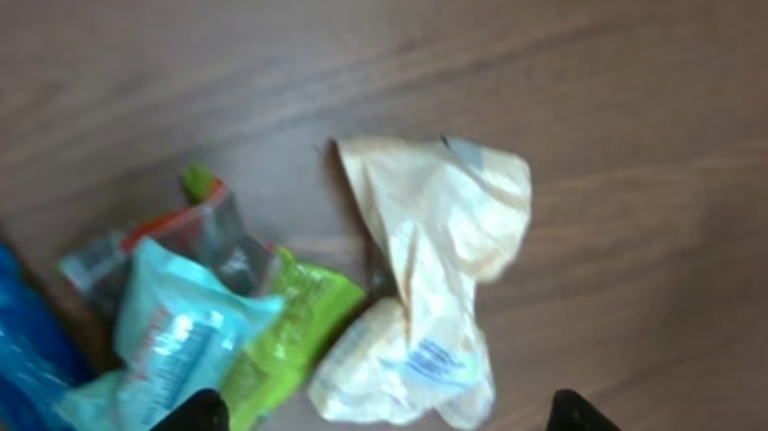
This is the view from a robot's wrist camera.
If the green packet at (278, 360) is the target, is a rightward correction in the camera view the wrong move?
Yes
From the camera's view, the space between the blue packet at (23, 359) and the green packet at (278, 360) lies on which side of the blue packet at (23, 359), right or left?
Right
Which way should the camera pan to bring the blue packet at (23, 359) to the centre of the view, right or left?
Left
